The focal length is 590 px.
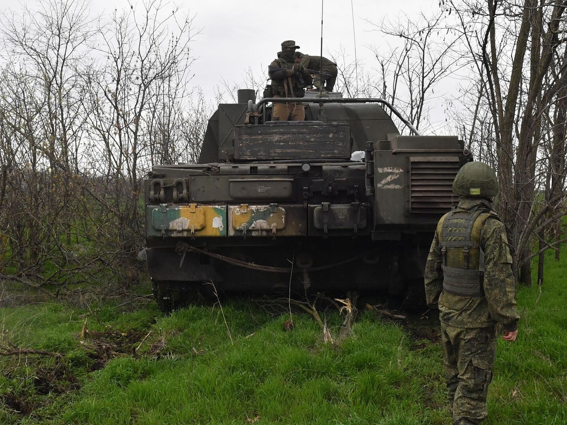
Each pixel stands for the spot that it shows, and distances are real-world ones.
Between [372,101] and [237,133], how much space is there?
140cm

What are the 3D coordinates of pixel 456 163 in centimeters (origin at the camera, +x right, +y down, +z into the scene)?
(143, -41, 483)

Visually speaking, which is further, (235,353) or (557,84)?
(557,84)

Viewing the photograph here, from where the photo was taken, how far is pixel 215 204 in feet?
16.9

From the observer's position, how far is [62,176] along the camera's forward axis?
7970mm

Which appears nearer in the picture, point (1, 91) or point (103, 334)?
point (103, 334)

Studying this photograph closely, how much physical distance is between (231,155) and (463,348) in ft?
13.3

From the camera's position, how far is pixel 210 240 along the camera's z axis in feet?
17.4

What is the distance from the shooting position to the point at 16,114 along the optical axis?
7.79m

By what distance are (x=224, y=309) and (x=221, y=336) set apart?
2.38 feet

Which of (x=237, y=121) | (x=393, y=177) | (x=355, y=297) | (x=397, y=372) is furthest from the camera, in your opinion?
(x=237, y=121)

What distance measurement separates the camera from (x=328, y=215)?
499 centimetres

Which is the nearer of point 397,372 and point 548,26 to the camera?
point 397,372

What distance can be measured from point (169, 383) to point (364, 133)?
4.24 m

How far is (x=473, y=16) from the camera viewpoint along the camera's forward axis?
594 centimetres

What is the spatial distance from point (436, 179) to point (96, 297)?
430cm

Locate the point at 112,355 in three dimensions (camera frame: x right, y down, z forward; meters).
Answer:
(-1.38, 1.16, 4.85)

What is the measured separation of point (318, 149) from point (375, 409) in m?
2.98

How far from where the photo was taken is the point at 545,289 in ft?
24.6

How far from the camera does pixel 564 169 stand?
524 cm

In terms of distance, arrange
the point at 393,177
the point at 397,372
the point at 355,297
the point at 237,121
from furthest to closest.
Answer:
the point at 237,121 > the point at 355,297 > the point at 393,177 > the point at 397,372

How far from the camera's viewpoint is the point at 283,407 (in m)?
3.64

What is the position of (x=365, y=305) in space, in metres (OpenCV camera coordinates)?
(0.84, 0.95, 6.00)
